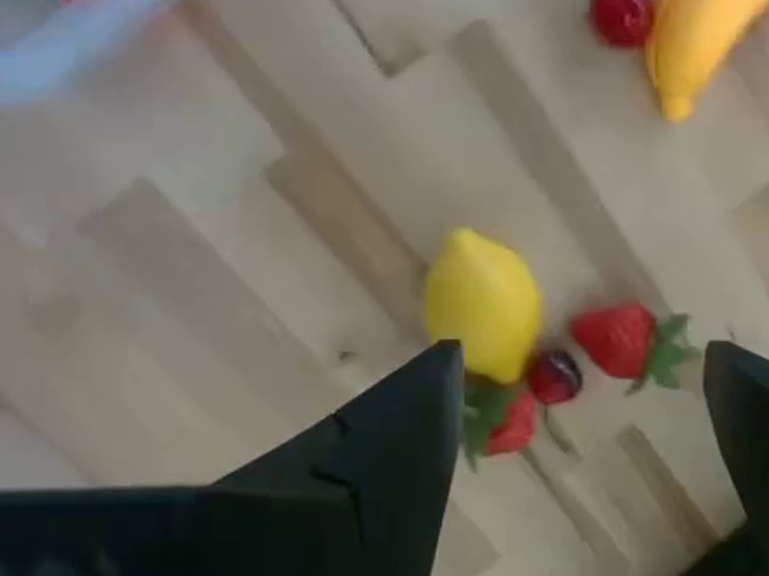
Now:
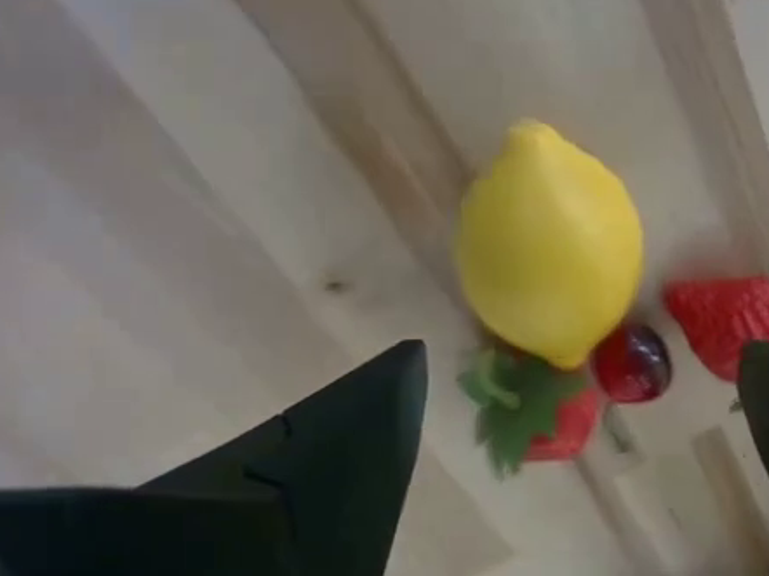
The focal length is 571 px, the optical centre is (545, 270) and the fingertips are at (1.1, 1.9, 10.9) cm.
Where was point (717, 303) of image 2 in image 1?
[604, 327]
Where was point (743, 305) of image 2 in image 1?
[616, 321]
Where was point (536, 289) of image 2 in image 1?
[478, 327]
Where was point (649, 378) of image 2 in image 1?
[567, 384]
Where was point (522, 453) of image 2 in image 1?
[484, 446]
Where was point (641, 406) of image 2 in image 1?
[564, 404]
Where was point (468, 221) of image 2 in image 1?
[429, 294]
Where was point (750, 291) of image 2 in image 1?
[620, 312]
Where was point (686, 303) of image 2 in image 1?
[583, 329]
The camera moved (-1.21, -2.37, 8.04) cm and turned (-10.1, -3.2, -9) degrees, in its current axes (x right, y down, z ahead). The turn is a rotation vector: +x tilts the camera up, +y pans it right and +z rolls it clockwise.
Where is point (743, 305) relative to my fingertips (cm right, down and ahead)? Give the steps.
In image 1: (616, 321)
Lens distortion: small
Without the rotation = (616, 321) rotated by (10.1, 3.2, 9) degrees = (647, 234)
Parallax in x = 647 - 743 = -96 px
Pixels from centre = 647 - 545 = 102 px
Depth = (focal length * move right - pixels from centre * move ahead) / parallax = (571 * (-1.21) - 102 * 8.04) / (-96) = (-690.91 - 820.08) / (-96) = -1510.99 / (-96) = 15.7 cm
Right of the camera = (x - centre x) * depth / focal length = (743 - 545) * 15.7 / 571 = 5.4 cm
Down from the camera = (y - centre y) * depth / focal length = (305 - 270) * 15.7 / 571 = 1.0 cm
Offset = (right, down, depth) - fingertips = (5.4, 1.0, 15.7) - (1.1, 1.9, 10.9) = (4.3, -0.9, 4.8) cm
Would the fingertips close on that exact spot? no
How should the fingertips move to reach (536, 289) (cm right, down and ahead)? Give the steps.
In image 1: (478, 327)
Lens distortion: small
Without the rotation = (478, 327) rotated by (10.1, 3.2, 9) degrees = (510, 218)
Parallax in y = 218 - 289 = -71 px
Pixels from centre = 218 - 270 = -52 px
Depth = (focal length * move down - pixels from centre * move ahead) / parallax = (571 * (-2.37) - (-52) * 8.04) / (-71) = (-1353.27 - (-418.08)) / (-71) = -935.19 / (-71) = 13.2 cm
Right of the camera = (x - centre x) * depth / focal length = (536 - 545) * 13.2 / 571 = -0.2 cm
Down from the camera = (y - centre y) * depth / focal length = (289 - 270) * 13.2 / 571 = 0.4 cm
Offset = (right, down, depth) - fingertips = (-0.2, 0.4, 13.2) - (1.1, 1.9, 10.9) = (-1.3, -1.5, 2.3) cm
Would the fingertips close on that exact spot? no
